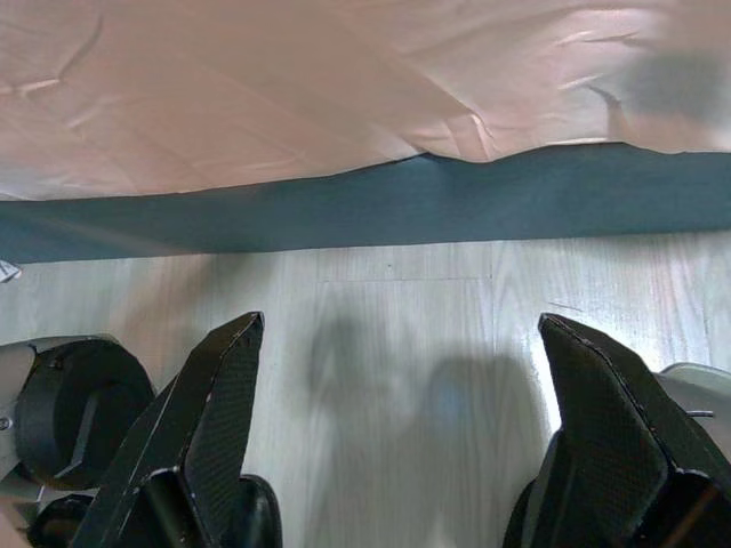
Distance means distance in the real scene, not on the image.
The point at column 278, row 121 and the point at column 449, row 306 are 0.326m apart.
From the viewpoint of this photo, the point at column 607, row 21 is 0.186m away.
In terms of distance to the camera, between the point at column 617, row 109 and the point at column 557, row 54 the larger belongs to the point at column 617, row 109.
